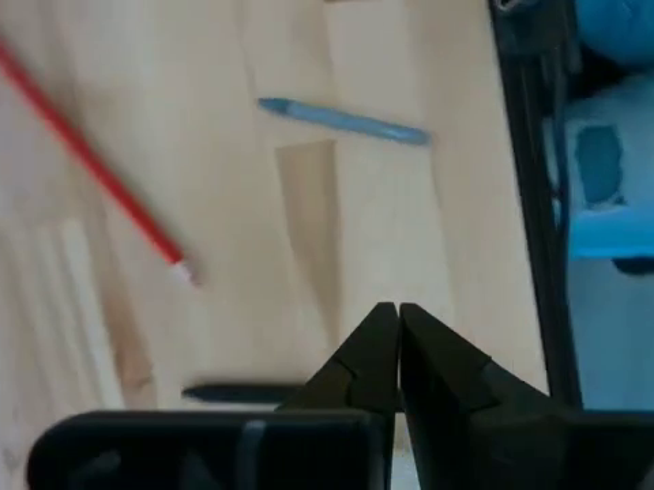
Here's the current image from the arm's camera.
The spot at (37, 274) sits 21.1 centimeters from the camera.
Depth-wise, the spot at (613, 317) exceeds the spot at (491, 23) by 46.5 centimeters.
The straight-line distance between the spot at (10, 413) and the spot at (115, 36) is 18.0 centimeters.
